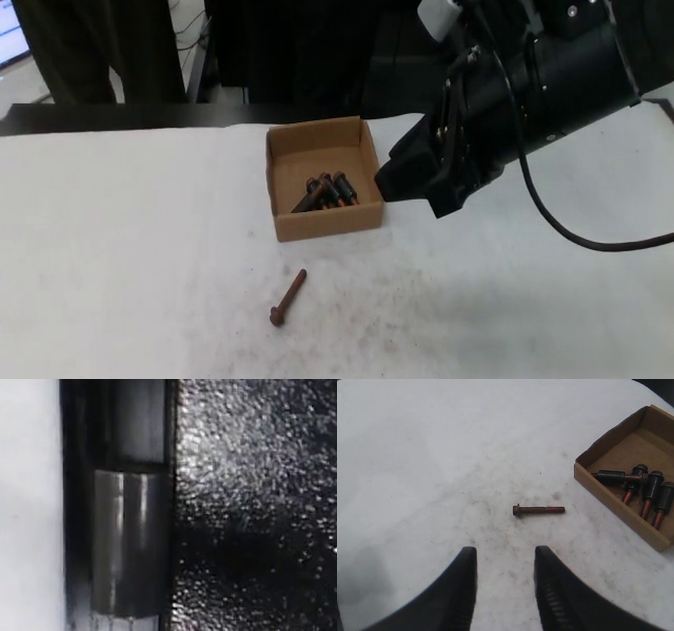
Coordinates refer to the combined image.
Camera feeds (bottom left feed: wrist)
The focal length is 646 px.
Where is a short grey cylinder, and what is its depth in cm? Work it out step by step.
Position in the image: (127, 540)
Edge pixels: (129, 471), (129, 615)
Size in the image = 615 − 471 = 144 px
Actual size ≈ 3.3 cm
Distance = focal length × actual size ÷ size in the image = 646 × 3.3 ÷ 144 = 14.8 cm
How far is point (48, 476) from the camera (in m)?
0.147
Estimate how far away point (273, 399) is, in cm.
15.2
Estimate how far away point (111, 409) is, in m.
0.147
